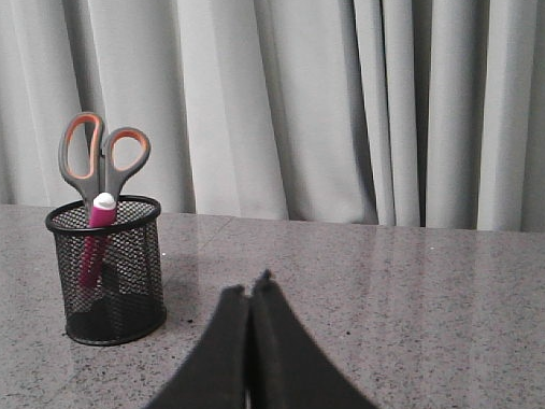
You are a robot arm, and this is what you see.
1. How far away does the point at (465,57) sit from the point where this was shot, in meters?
Along the camera's viewing axis, the point at (465,57) is 0.611 meters out.
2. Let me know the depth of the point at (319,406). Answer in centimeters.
The distance from the camera to the point at (319,406) is 7.0 centimeters.
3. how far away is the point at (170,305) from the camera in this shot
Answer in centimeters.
From the lens, the point at (170,305) is about 47.4 centimeters away.
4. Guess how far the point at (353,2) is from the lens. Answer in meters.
Measured from the camera, the point at (353,2) is 0.624 meters away.
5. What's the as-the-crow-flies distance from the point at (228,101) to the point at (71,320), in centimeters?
As the crow flies, the point at (228,101) to the point at (71,320) is 33.7 centimeters.
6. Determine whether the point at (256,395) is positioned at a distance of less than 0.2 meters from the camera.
yes
